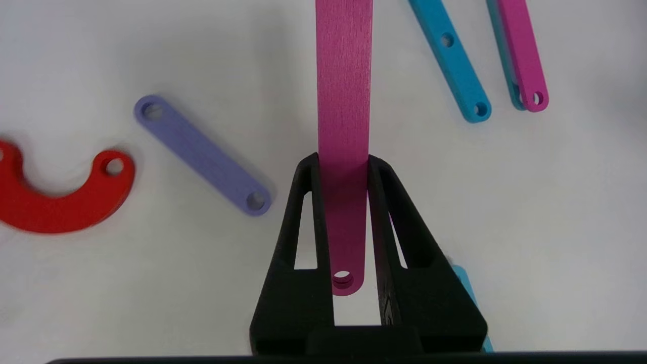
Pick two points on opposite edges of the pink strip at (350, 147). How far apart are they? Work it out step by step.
True span ≈ 1.8 cm
Endpoints: (318, 147), (368, 147)
Span in the image = 368 - 318 = 50 px
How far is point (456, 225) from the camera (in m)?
0.22
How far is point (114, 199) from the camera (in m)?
0.17
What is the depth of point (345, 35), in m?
0.10
